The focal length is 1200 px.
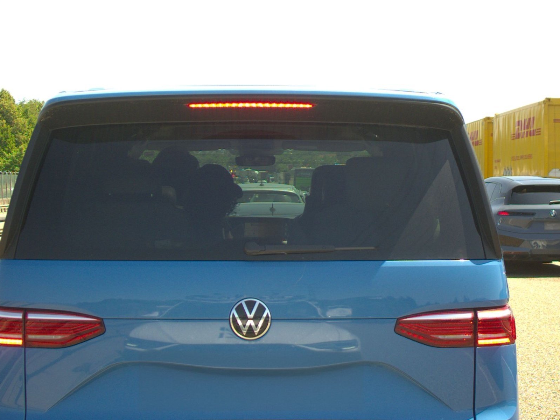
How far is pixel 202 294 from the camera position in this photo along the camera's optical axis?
12.2 feet

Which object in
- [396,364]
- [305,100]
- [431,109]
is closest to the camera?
[396,364]

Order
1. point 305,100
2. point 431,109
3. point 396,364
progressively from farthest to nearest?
point 305,100
point 431,109
point 396,364

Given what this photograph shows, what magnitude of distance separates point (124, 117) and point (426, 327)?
116cm

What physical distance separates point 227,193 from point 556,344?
8.01m

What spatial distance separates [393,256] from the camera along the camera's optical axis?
3.94 metres

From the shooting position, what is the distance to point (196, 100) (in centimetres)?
448

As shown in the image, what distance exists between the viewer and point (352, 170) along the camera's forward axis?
386 centimetres

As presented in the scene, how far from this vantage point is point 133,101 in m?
3.90

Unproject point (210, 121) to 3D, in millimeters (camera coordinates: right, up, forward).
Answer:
(-223, 279, 3826)

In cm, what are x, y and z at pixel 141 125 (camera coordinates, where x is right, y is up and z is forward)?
(-44, 27, 381)

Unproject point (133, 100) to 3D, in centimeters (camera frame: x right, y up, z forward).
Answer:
(-52, 39, 431)

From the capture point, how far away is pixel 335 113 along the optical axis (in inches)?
148

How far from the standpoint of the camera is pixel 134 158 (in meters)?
3.87

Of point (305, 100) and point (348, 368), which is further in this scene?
point (305, 100)

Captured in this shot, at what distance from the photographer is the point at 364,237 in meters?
3.95

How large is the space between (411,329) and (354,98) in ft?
3.12

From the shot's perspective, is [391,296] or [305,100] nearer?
[391,296]

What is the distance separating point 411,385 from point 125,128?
47.7 inches

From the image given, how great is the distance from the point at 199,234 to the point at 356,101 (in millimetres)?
726

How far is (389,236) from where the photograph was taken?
381 cm

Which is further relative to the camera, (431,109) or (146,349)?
(431,109)

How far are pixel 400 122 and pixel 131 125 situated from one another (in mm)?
855
